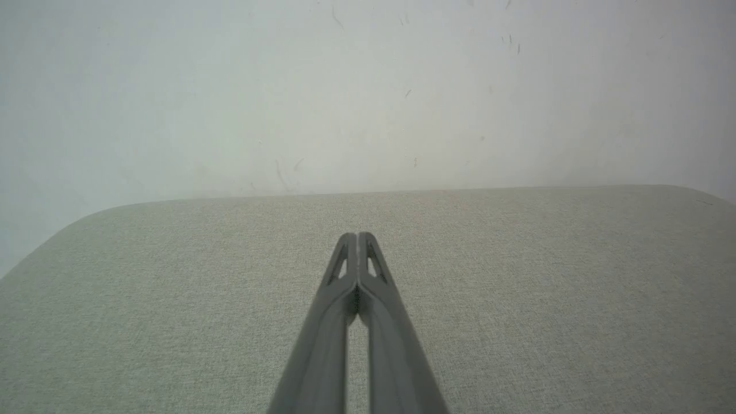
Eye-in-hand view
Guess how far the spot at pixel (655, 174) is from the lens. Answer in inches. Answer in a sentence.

Its depth is about 25.6 in.

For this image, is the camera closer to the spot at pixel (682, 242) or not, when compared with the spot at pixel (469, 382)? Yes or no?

no

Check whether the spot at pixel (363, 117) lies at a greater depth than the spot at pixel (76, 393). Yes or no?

yes

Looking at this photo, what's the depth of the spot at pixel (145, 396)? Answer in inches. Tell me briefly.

Close to 7.0 in.

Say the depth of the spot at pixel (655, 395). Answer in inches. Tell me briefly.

Maybe 7.0 in.

